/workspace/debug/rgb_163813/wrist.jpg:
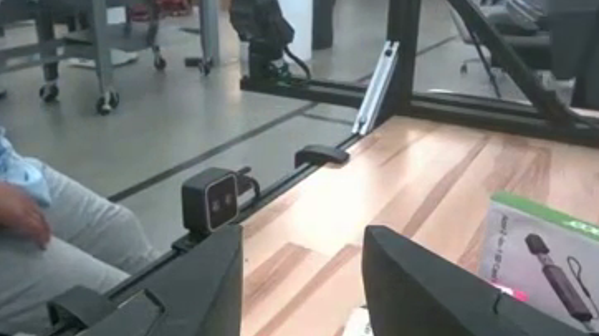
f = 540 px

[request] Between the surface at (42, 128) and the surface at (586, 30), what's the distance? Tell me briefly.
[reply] Around 3.130 meters.
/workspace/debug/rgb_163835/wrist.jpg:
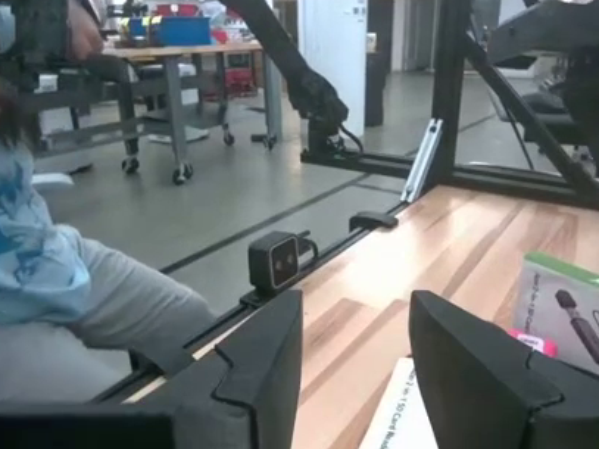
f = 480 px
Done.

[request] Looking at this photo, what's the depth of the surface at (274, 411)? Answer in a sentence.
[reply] It's 0.071 meters away.
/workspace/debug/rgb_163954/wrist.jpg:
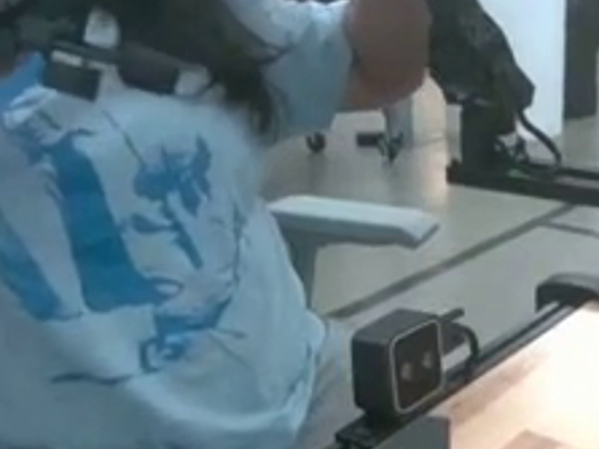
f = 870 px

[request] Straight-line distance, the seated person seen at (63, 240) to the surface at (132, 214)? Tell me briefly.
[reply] Around 0.044 meters.
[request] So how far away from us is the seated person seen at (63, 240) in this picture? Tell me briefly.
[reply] 0.566 meters or so.
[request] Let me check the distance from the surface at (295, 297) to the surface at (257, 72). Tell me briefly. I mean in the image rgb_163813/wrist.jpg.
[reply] Straight line: 0.592 meters.
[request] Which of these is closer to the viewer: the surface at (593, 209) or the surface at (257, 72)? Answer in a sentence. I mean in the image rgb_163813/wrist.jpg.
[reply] The surface at (593, 209) is closer.
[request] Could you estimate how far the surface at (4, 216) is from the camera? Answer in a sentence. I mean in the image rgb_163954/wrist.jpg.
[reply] That's 0.561 meters.
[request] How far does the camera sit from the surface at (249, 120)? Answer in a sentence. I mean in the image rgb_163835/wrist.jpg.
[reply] The surface at (249, 120) sits about 4.872 meters away.
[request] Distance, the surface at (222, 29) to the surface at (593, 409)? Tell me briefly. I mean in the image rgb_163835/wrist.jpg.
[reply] approx 3.901 meters
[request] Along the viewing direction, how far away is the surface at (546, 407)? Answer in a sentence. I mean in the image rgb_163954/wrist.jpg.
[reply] Its depth is about 0.468 meters.
